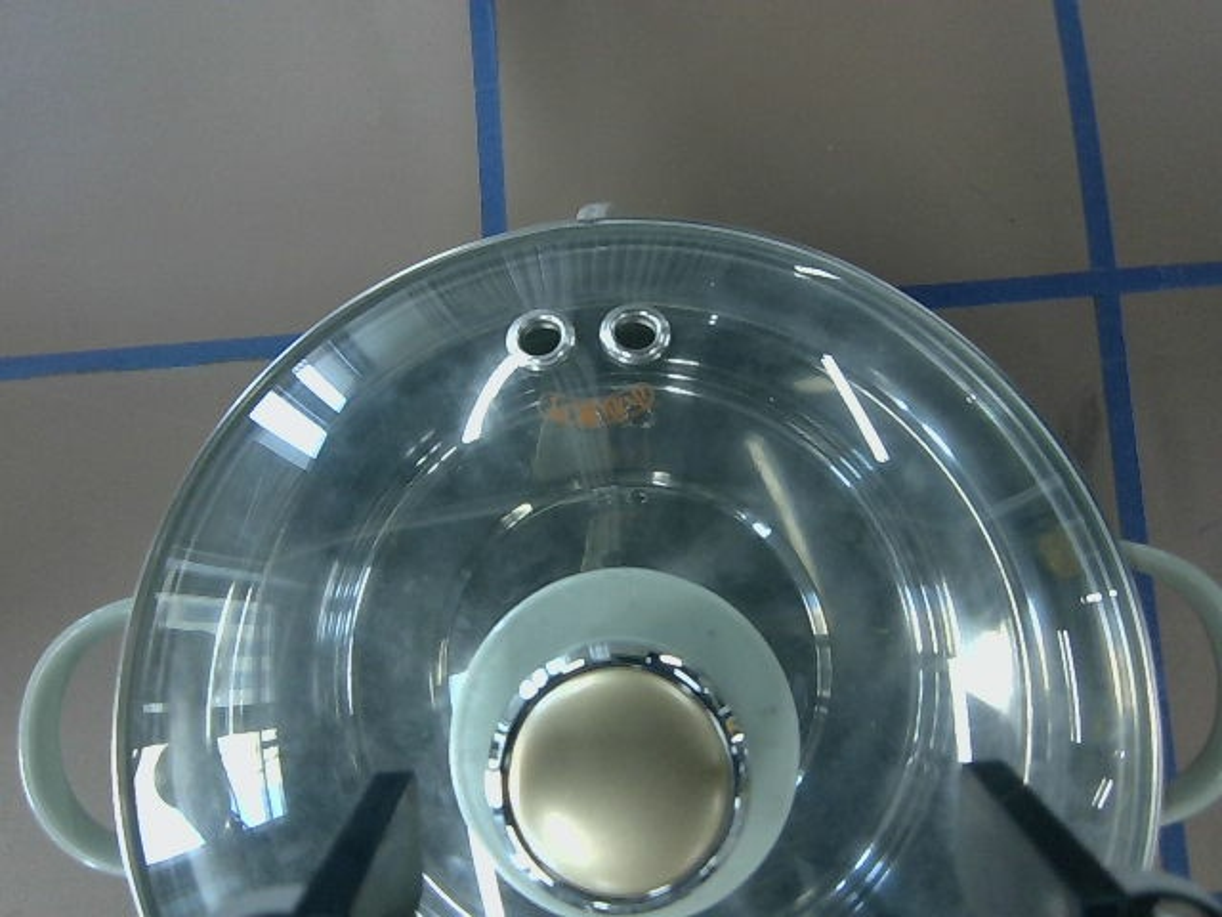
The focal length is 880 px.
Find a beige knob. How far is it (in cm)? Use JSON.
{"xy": [621, 768], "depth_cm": 14.5}
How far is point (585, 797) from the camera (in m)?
0.145
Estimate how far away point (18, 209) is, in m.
0.370
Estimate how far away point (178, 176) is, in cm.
36.9
